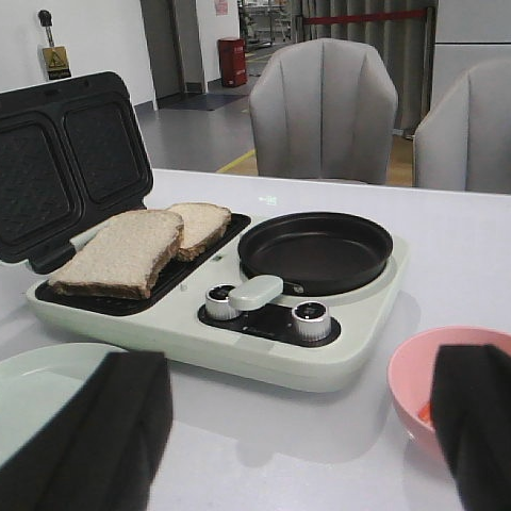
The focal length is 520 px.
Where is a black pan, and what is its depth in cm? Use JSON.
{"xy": [324, 252], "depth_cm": 58.3}
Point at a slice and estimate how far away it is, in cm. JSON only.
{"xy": [119, 265], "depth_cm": 52.9}
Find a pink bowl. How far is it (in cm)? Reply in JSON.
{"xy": [411, 366], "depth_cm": 41.9}
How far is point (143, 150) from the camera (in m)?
0.711
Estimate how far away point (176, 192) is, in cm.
95.3
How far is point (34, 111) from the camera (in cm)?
55.7
